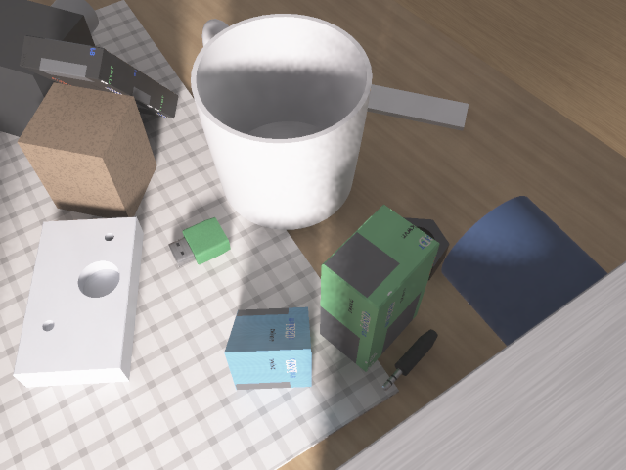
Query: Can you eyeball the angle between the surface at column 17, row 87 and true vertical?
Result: 0°
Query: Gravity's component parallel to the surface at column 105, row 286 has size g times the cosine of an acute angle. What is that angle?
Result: 90°
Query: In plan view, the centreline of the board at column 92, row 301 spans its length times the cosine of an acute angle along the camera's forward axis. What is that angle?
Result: 3°
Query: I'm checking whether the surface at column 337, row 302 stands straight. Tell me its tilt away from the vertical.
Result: 0°
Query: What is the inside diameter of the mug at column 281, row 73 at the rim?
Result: 9 cm
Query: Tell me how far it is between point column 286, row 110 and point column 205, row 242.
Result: 11 cm
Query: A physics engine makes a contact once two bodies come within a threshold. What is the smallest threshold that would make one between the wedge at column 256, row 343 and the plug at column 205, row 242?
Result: 4 cm
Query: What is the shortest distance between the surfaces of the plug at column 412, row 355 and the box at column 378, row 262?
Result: 1 cm
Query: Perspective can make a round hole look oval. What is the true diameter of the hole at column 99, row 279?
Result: 2 cm
